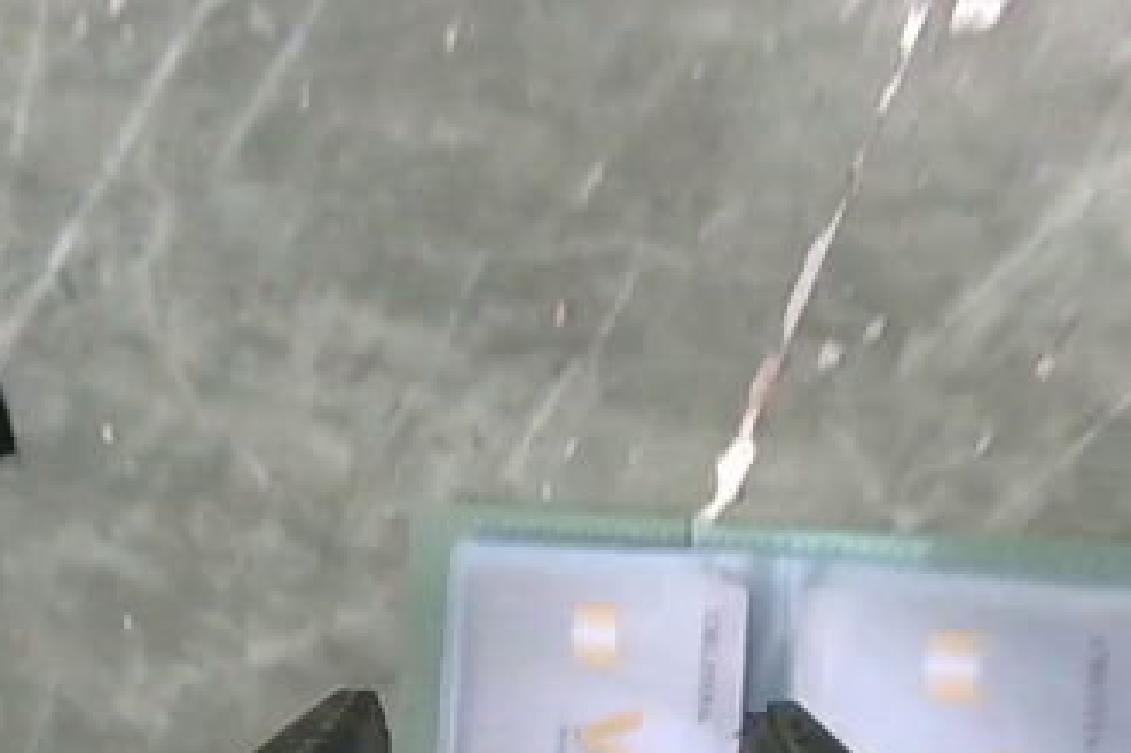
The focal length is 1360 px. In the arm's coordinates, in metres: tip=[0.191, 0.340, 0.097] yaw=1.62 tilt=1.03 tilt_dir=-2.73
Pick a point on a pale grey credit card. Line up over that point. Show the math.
Pale grey credit card: at (593, 685)
Where the gripper would land: (834, 694)
Gap right in the image ≈ -0.045 m
Gap up in the image ≈ 0.000 m
Image right, in the arm's axes = (cos(yaw), sin(yaw)) = (cos(1.62), sin(1.62)) = (-0.049, 0.999)
Image up, in the arm's axes = (-sin(yaw), cos(yaw)) = (-0.999, -0.049)
Move = gap right × image right + gap up × image up = -0.045 × (-0.049, 0.999) + 0.000 × (-0.999, -0.049) = (0.002, -0.045) m
New position = tip + move = (0.191, 0.340) + (0.002, -0.045) = (0.193, 0.295) m
Length of the move = √(0.002² + (-0.045)²) = 0.045 m
Already lined up (within 0.02 m)? 0.045 ≥ 0.02, so no
